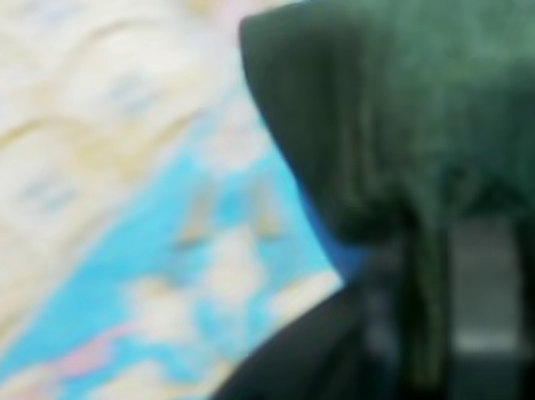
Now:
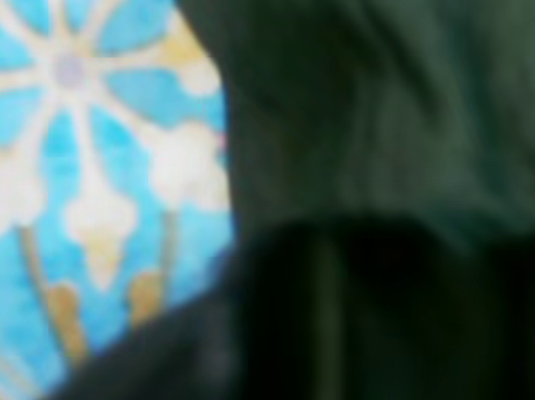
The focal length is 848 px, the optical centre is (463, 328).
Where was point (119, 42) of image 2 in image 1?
hidden
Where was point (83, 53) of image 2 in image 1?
hidden
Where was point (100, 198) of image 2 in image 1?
out of view
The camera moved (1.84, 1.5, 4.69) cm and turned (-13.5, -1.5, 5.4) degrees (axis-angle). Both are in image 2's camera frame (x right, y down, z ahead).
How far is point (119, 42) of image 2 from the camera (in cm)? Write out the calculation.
Match in image 1: hidden, so can't triangulate
Depth ≈ 12.8 cm
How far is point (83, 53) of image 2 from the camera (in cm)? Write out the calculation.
Match in image 1: hidden, so can't triangulate
Depth ≈ 12.9 cm
